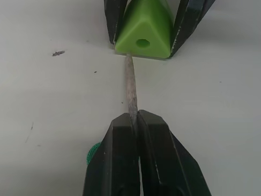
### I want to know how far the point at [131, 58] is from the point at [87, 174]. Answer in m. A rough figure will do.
Close to 0.07m.

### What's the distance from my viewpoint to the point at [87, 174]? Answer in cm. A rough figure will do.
About 6cm from the camera.

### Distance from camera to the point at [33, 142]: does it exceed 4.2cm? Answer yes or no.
Yes.

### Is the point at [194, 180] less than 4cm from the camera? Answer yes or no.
No.

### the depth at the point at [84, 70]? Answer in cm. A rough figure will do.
It's 11cm away.

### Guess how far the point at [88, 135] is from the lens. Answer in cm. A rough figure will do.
It's about 10cm away.

